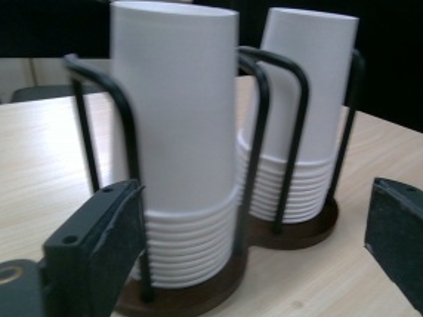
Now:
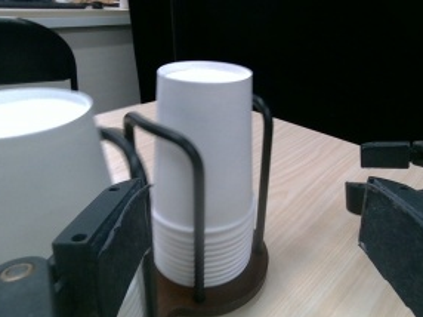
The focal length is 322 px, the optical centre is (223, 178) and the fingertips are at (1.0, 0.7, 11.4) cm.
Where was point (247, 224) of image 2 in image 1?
[330, 167]
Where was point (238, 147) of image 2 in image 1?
[337, 85]
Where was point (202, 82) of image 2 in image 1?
[316, 15]
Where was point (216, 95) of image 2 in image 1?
[326, 30]
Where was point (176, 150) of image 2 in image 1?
[286, 78]
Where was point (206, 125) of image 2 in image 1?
[314, 55]
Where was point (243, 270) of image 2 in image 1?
[317, 214]
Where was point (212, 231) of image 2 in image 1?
[302, 164]
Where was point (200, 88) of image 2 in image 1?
[313, 21]
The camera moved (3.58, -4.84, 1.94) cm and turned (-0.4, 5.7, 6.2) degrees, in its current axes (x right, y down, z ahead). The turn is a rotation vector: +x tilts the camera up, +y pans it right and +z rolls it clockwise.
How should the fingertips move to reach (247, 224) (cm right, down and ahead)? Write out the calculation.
Match in image 1: (330, 167)
Lens distortion: small
Without the rotation = (330, 167) rotated by (0.4, -5.7, -6.2) degrees = (294, 156)
Parallax in y = 156 - 224 = -68 px
Pixels from centre = 156 - 178 = -22 px
Depth = (focal length * move down - pixels from centre * move ahead) / parallax = (322 * (-4.84) - (-22) * 1.94) / (-68) = (-1558.48 - (-42.68)) / (-68) = -1515.8 / (-68) = 22.3 cm
Right of the camera = (x - centre x) * depth / focal length = (247 - 223) * 22.3 / 322 = 1.7 cm
Down from the camera = (y - centre y) * depth / focal length = (224 - 178) * 22.3 / 322 = 3.2 cm
From the fingertips = (right, down, depth) - fingertips = (1.7, 3.2, 22.3) - (1.0, 0.7, 11.4) = (0.7, 2.5, 10.9) cm
Is that point where the fingertips would close? no
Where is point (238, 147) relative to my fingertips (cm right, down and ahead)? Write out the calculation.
Match in image 1: (337, 85)
Lens distortion: small
Without the rotation = (337, 85) rotated by (0.4, -5.7, -6.2) degrees = (292, 75)
Parallax in y = 75 - 147 = -72 px
Pixels from centre = 75 - 178 = -103 px
Depth = (focal length * move down - pixels from centre * move ahead) / parallax = (322 * (-4.84) - (-103) * 1.94) / (-72) = (-1558.48 - (-199.82)) / (-72) = -1358.66 / (-72) = 18.9 cm
Right of the camera = (x - centre x) * depth / focal length = (238 - 223) * 18.9 / 322 = 0.9 cm
Down from the camera = (y - centre y) * depth / focal length = (147 - 178) * 18.9 / 322 = -1.8 cm
From the fingertips = (right, down, depth) - fingertips = (0.9, -1.8, 18.9) - (1.0, 0.7, 11.4) = (-0.1, -2.5, 7.5) cm
Is that point where the fingertips would close? no
